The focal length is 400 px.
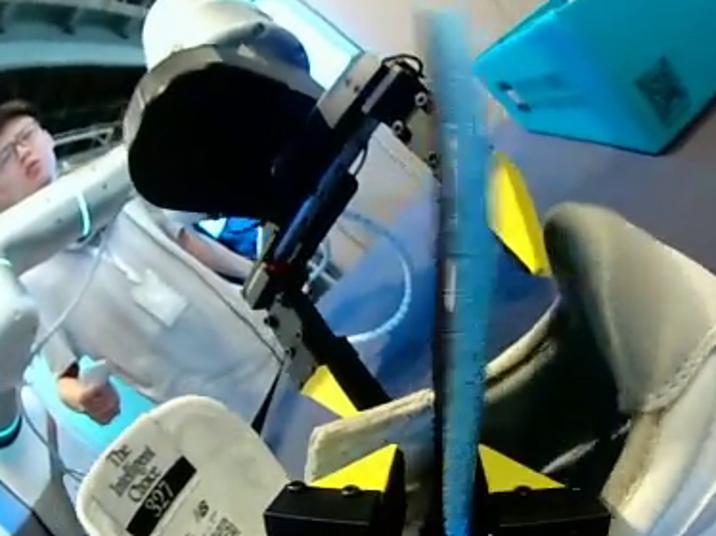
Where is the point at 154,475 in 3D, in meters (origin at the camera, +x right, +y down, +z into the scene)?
(-0.070, 0.064, 0.107)

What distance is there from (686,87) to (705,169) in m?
0.09

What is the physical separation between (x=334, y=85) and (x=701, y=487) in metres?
0.18

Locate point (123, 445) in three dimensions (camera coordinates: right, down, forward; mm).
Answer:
(-80, 54, 107)

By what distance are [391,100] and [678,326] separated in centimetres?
12.1

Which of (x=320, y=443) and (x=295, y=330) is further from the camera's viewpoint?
(x=295, y=330)

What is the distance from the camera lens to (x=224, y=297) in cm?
90.0

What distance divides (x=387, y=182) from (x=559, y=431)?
189.1cm

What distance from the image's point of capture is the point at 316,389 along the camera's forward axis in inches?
6.49

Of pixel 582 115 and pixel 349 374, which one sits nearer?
pixel 349 374

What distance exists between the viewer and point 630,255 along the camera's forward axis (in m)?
0.08

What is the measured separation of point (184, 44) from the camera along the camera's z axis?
20.0 centimetres

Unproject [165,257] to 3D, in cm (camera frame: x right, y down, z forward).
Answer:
(-44.7, -3.1, 85.7)

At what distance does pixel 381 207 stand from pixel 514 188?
75.44 inches

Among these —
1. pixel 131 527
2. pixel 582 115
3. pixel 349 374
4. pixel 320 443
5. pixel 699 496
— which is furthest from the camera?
pixel 582 115

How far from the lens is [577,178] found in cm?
34.1

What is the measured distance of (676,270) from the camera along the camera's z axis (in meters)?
0.07

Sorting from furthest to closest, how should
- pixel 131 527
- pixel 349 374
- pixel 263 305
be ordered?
pixel 263 305 > pixel 349 374 > pixel 131 527

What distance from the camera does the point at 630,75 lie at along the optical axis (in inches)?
8.89

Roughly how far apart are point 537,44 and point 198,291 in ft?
2.67

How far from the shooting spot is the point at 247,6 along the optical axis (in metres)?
0.23

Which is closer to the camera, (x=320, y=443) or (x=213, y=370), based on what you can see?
(x=320, y=443)

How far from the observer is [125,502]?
9.4 cm
